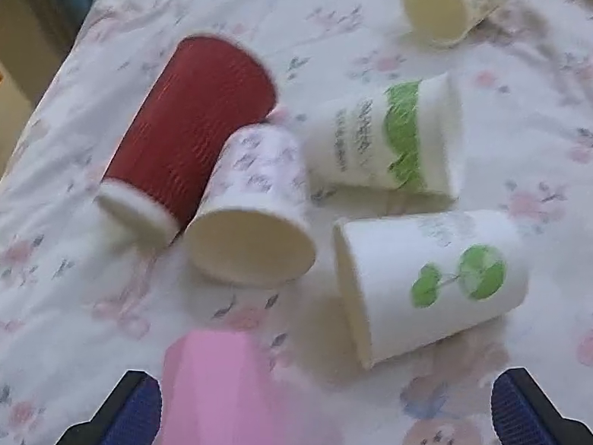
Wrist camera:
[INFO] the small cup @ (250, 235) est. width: 2.3 inches
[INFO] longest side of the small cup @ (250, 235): 3.6 inches
